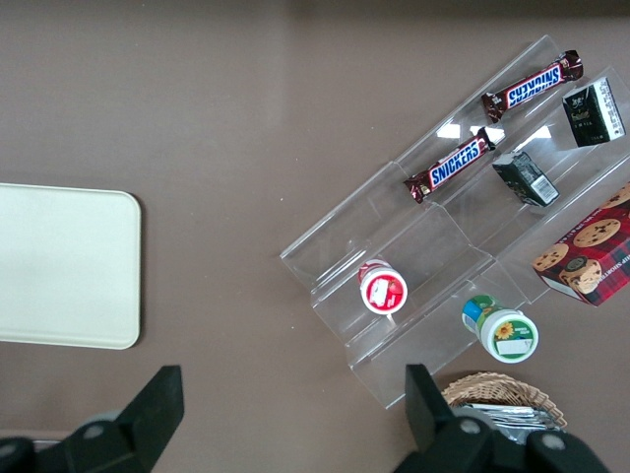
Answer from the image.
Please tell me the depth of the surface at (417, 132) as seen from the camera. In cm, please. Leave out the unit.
58.7

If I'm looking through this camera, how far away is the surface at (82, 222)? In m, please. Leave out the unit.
0.622

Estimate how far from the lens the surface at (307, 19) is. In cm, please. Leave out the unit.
57.2

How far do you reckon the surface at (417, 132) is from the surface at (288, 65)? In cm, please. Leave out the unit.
21.6

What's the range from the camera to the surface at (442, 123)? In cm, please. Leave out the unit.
58.1

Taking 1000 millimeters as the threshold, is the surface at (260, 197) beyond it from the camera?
no

